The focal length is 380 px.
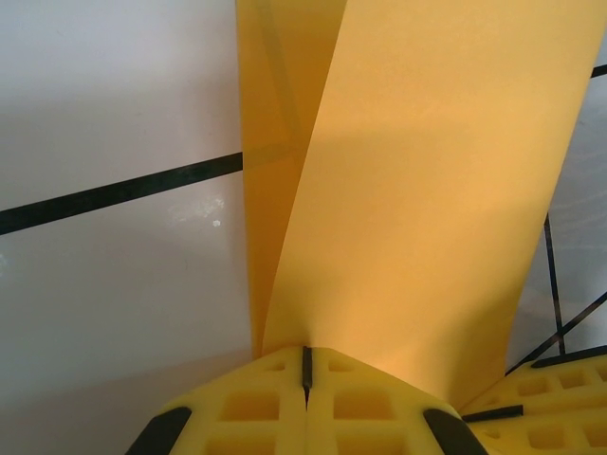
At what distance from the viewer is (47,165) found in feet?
0.222

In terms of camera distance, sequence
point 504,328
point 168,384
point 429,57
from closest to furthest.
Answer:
point 168,384 < point 429,57 < point 504,328

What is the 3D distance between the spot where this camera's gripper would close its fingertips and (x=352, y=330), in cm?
1.5

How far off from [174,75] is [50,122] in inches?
0.98

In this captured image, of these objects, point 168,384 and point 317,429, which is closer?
point 317,429

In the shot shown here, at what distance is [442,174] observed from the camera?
109 mm

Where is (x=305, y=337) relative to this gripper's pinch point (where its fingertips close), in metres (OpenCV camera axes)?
(0.000, -0.007, -0.001)

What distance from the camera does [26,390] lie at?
6.8 centimetres

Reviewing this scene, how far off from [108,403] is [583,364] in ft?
0.458

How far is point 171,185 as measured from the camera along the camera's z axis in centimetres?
7.8

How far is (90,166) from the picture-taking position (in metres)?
0.071

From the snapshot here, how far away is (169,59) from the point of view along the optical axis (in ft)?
0.251

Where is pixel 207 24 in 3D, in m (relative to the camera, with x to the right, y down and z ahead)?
(-0.020, -0.044, 0.080)

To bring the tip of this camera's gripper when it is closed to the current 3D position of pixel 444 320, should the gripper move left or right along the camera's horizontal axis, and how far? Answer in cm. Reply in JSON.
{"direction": "right", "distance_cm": 4.3}

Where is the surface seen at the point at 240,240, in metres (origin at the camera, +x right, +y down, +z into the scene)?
(-0.014, 0.002, 0.086)

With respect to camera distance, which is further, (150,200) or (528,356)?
(528,356)

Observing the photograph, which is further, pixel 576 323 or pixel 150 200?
pixel 576 323

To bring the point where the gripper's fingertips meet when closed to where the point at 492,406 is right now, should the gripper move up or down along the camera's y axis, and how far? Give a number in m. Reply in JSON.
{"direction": "down", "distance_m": 0.023}

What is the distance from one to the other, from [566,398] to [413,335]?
0.050m

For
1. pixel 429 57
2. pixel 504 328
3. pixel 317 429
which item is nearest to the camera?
pixel 317 429

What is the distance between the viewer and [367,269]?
0.099 m

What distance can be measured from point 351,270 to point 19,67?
80mm

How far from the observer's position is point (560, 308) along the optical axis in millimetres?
154

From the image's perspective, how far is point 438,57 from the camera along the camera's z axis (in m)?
0.102

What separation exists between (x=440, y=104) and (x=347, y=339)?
7.0cm

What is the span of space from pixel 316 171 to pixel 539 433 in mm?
96

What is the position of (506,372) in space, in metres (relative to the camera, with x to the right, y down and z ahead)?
(0.077, 0.053, 0.139)
